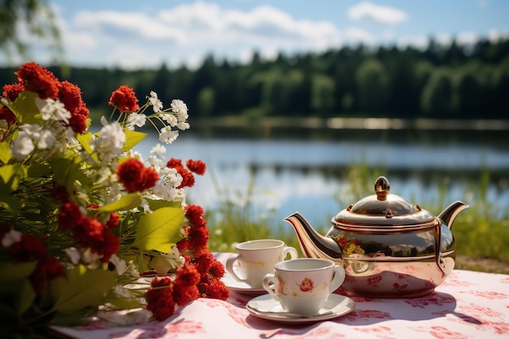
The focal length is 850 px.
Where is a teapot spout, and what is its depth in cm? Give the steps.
Location: (314, 240)
Opposite edges: (287, 216), (341, 263)
Span in pixels = √((341 − 287)² + (263 − 216)²) = 72 px
Actual span ≈ 10.2 cm
Depth = focal length × actual span / span in pixels = 850 × 10.2 / 72 = 120.4 cm
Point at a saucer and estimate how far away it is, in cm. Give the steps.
Location: (280, 315)
Opposite edges: (247, 310), (354, 306)
Span in pixels = √((354 − 247)² + (310 − 306)²) = 107 px
Actual span ≈ 13.9 cm
Depth = focal length × actual span / span in pixels = 850 × 13.9 / 107 = 110.4 cm
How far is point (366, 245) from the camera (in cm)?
117.0
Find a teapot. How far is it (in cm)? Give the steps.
Location: (385, 245)
Opposite edges: (297, 235), (454, 251)
Span in pixels = √((454 − 297)² + (251 − 235)²) = 158 px
Actual span ≈ 21.9 cm
Depth = focal length × actual span / span in pixels = 850 × 21.9 / 158 = 117.8 cm
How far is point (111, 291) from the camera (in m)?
1.035
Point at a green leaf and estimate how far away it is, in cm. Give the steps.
Location: (81, 289)
Opposite edges: (53, 298), (115, 276)
Span in pixels = √((115 − 53)² + (298 − 276)²) = 66 px
Actual span ≈ 7.8 cm
Depth = focal length × actual span / span in pixels = 850 × 7.8 / 66 = 100.5 cm
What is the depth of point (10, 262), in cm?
98.4
